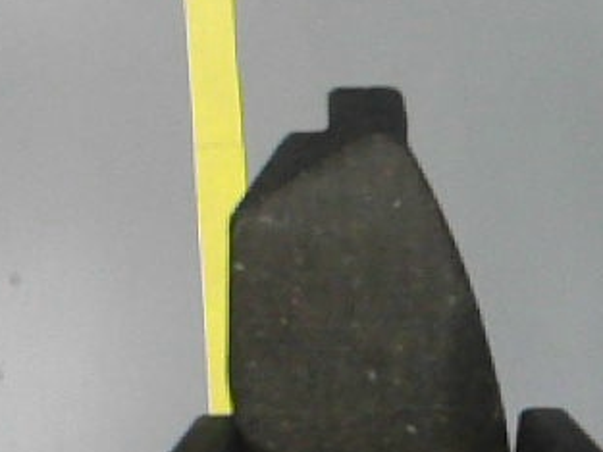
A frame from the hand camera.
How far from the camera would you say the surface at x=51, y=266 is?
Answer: ~42.7 inches.
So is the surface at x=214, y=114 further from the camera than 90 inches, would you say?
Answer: No.
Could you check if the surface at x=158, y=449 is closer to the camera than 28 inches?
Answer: No.
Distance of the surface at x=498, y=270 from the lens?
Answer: ~42.1 inches.
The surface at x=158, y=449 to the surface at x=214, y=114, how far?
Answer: ~15.3 inches.
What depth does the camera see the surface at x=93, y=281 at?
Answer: ~42.4 inches.
